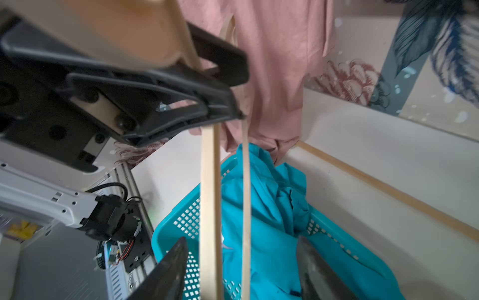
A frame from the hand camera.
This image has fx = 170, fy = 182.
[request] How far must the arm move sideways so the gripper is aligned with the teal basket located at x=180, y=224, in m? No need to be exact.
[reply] Looks like 0.14 m to the left.
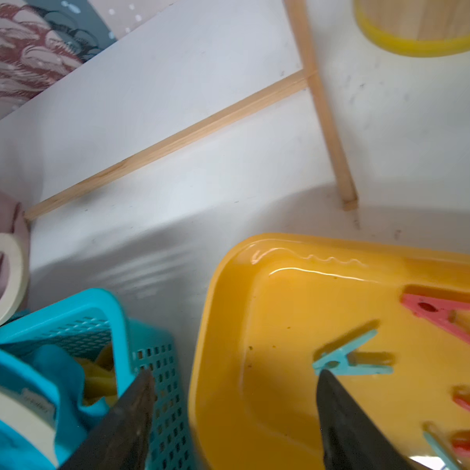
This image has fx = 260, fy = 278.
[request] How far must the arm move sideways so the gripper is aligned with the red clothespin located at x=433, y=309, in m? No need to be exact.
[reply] Looks like 0.14 m to the right.
